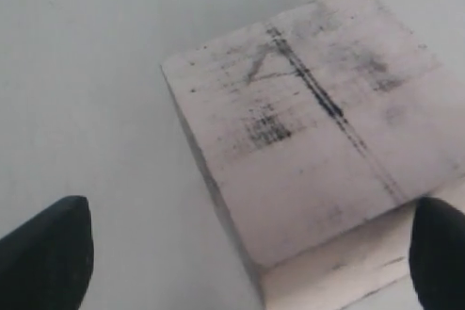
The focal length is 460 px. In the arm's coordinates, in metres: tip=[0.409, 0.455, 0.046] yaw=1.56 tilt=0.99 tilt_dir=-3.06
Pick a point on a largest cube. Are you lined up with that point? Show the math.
Largest cube: pixel (328, 138)
Going straight down, the gripper lands at: (257, 231)
Offset right in the picture ≈ 0.021 m
Offset up in the picture ≈ 0.020 m
Picture right, in the arm's axes = (cos(yaw), sin(yaw)) = (cos(1.56), sin(1.56)) = (0.011, 1.000)
Picture up, in the arm's axes = (-sin(yaw), cos(yaw)) = (-1.000, 0.011)
Move = offset right * picture right + offset up * picture up = 0.021 * (0.011, 1.000) + 0.020 * (-1.000, 0.011) = (-0.020, 0.021) m
New position = tip + move = (0.409, 0.455) + (-0.020, 0.021) = (0.389, 0.476) m
Distance to move = sqrt((-0.020)^2 + 0.021^2) = 0.029 m
Lined up (within 0.02 m)? 0.029 >= 0.02, so no
